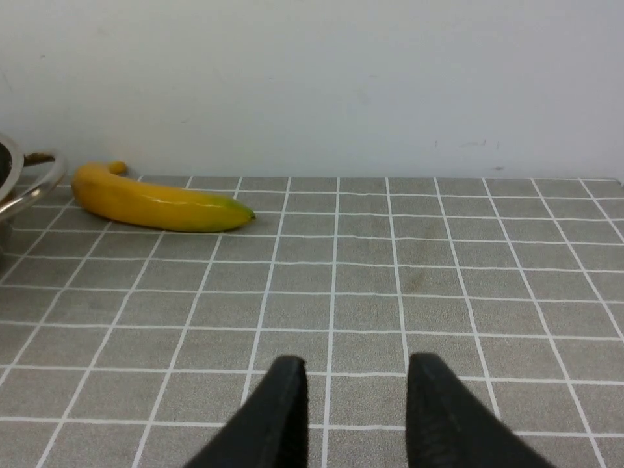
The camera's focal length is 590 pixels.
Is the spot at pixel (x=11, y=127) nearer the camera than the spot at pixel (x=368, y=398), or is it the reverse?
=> The spot at pixel (x=368, y=398).
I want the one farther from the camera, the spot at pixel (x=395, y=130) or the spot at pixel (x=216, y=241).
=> The spot at pixel (x=395, y=130).
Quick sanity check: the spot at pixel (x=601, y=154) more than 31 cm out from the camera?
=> Yes.
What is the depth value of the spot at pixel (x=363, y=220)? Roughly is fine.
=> 52 cm.
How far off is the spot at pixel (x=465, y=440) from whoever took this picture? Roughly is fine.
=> 8 cm.
